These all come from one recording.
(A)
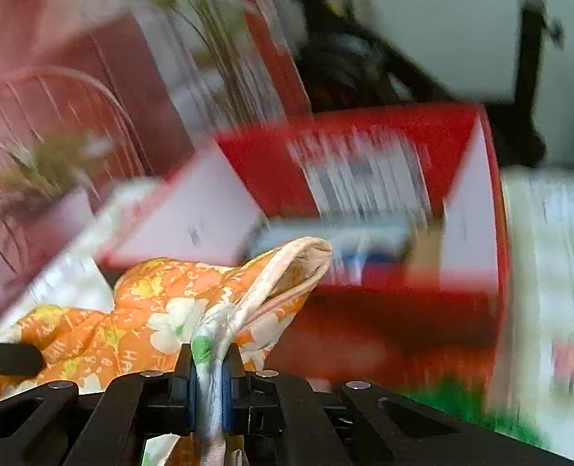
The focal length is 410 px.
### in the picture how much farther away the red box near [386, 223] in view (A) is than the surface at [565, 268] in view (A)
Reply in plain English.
How much farther the red box near [386, 223] in view (A) is than the surface at [565, 268] in view (A) from the camera: 10.9 cm.

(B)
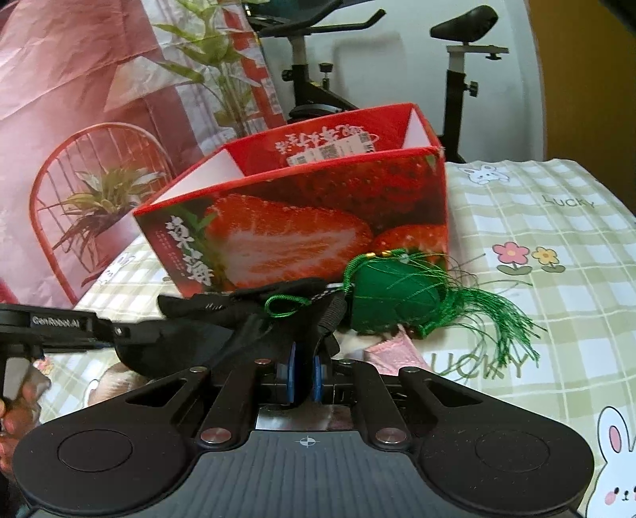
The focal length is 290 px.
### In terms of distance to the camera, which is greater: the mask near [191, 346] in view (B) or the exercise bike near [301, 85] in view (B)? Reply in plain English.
Comparing the exercise bike near [301, 85] in view (B) and the mask near [191, 346] in view (B), the more distant object is the exercise bike.

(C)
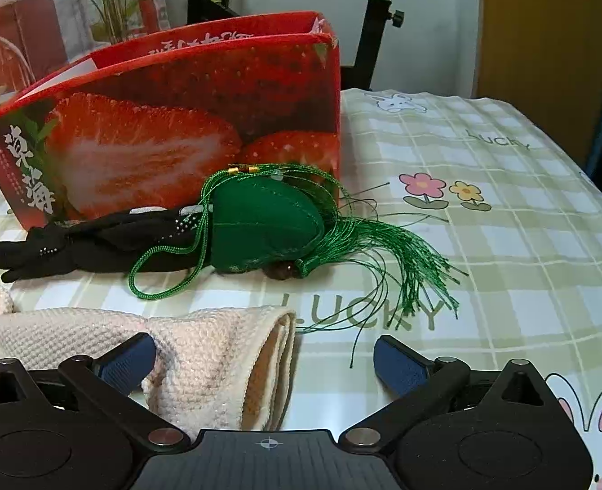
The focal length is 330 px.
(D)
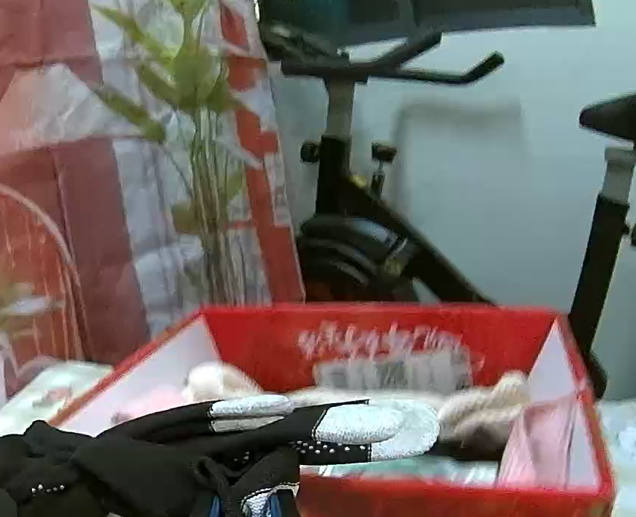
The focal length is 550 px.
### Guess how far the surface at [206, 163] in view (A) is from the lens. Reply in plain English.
Measured from the camera, the surface at [206, 163] in view (A) is 46.6 cm away.

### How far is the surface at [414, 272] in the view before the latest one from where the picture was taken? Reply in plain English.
The surface at [414, 272] in the view before the latest one appears at a camera distance of 19.8 cm.

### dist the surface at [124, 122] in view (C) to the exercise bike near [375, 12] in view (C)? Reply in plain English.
Taking depth into account, the surface at [124, 122] in view (C) and the exercise bike near [375, 12] in view (C) are 88.1 cm apart.

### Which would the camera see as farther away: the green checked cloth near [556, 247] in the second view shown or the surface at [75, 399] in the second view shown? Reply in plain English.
Checking the green checked cloth near [556, 247] in the second view shown against the surface at [75, 399] in the second view shown, the farther from the camera turns out to be the surface at [75, 399] in the second view shown.

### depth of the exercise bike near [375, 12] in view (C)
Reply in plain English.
Relative to the camera, the exercise bike near [375, 12] in view (C) sits at a depth of 76.5 cm.

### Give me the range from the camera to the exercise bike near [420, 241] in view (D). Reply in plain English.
The estimated depth of the exercise bike near [420, 241] in view (D) from the camera is 115.0 cm.

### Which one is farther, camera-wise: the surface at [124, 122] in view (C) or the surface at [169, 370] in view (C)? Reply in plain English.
For the surface at [124, 122] in view (C) versus the surface at [169, 370] in view (C), the deeper object is the surface at [124, 122] in view (C).

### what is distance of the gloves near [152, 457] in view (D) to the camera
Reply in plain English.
The photo places the gloves near [152, 457] in view (D) at a depth of 14.8 cm.

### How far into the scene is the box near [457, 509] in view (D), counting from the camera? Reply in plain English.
The box near [457, 509] in view (D) is at a depth of 20.7 cm.

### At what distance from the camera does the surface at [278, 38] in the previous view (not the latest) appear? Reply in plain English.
The distance from the camera to the surface at [278, 38] in the previous view (not the latest) is 15.4 cm.

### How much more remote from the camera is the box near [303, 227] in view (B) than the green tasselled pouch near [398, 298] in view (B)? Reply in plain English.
Measured from the camera, the box near [303, 227] in view (B) sits behind the green tasselled pouch near [398, 298] in view (B) by 3.7 cm.

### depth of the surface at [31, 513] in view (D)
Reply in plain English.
Seen from the camera, the surface at [31, 513] in view (D) lies at a depth of 16.6 cm.

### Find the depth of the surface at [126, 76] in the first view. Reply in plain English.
Relative to the camera, the surface at [126, 76] in the first view sits at a depth of 74.5 cm.

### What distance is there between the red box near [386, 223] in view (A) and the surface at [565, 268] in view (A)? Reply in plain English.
In the real scene, the red box near [386, 223] in view (A) and the surface at [565, 268] in view (A) are separated by 20.4 cm, point to point.

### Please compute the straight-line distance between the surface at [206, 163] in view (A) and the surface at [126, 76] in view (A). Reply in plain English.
Measured point to point, the surface at [206, 163] in view (A) and the surface at [126, 76] in view (A) are 42.3 cm apart.

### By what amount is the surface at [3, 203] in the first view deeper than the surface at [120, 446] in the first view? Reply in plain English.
The offset in depth of the surface at [3, 203] in the first view relative to the surface at [120, 446] in the first view is 54.5 cm.

